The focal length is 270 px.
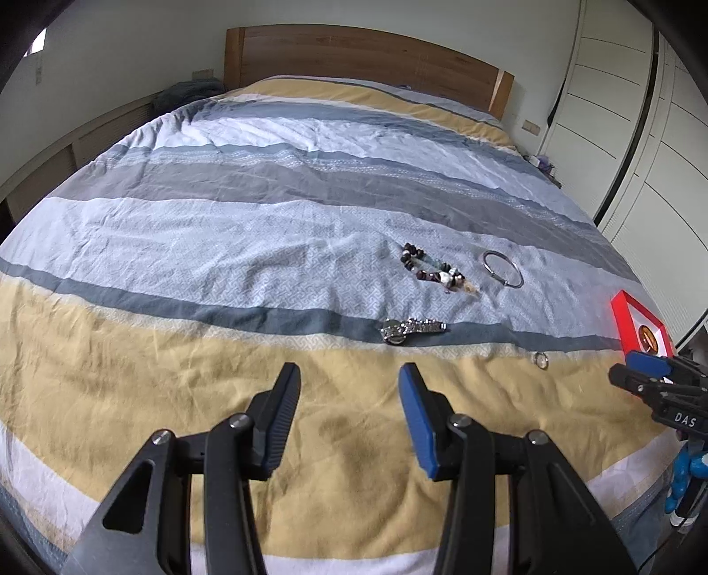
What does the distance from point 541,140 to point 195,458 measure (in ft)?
8.114

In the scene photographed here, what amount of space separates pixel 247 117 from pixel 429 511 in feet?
3.292

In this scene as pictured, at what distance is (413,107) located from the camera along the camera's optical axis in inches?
42.37

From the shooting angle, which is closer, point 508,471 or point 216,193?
point 508,471

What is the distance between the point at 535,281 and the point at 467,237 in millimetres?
122

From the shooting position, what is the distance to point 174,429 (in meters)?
0.144

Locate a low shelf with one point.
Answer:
(66, 150)

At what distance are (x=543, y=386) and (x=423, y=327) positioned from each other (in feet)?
0.477

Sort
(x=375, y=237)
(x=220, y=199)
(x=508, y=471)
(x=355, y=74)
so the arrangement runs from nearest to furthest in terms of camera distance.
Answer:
1. (x=508, y=471)
2. (x=375, y=237)
3. (x=220, y=199)
4. (x=355, y=74)

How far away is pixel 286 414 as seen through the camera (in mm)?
89

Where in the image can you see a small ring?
[540, 359]

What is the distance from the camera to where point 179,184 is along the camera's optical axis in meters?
0.353

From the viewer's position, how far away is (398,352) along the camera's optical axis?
0.715ft

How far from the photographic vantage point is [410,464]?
0.515ft

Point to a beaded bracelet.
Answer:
(431, 267)

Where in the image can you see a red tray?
(620,316)

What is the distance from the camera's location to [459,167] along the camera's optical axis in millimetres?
612

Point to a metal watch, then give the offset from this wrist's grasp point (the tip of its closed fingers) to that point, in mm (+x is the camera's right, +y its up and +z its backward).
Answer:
(411, 330), offset (54, 6, -103)

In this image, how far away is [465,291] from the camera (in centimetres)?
28.4

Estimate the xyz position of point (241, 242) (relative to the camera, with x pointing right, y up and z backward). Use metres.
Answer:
(-0.119, 0.061, -0.277)

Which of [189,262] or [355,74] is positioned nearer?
[189,262]

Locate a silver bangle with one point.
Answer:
(502, 269)

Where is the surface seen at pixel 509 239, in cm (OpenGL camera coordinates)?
(26.6, 9.8, -39.0)
